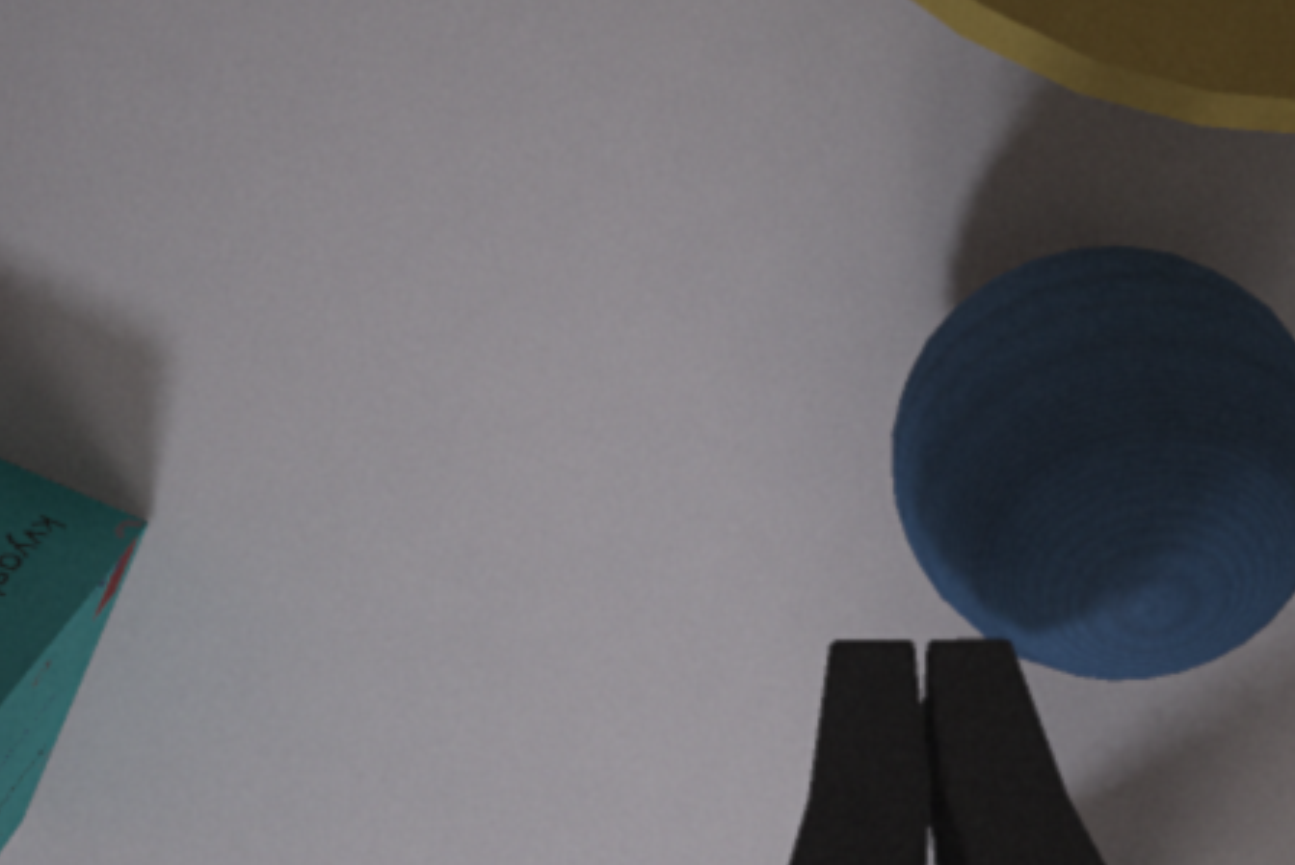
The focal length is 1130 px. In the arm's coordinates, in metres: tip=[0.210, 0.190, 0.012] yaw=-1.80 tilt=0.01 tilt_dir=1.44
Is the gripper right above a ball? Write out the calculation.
Ball: at (1114, 461)
Going straight down, the gripper lands at: (902, 525)
Error right in the image: about 0.019 m
Error up in the image: about 0.021 m
Image right, in the arm's axes = (cos(yaw), sin(yaw)) = (cos(-1.80), sin(-1.80)) = (-0.227, -0.974)
Image up, in the arm's axes = (-sin(yaw), cos(yaw)) = (0.974, -0.227)
Move = error right * image right + error up * image up = 0.019 * (-0.227, -0.974) + 0.021 * (0.974, -0.227) = (0.016, -0.023) m
New position = tip + move = (0.210, 0.190) + (0.016, -0.023) = (0.226, 0.167) m
Distance to move = sqrt(0.016^2 + (-0.023)^2) = 0.028 m
Lined up (within 0.02 m)? 0.028 >= 0.02, so no
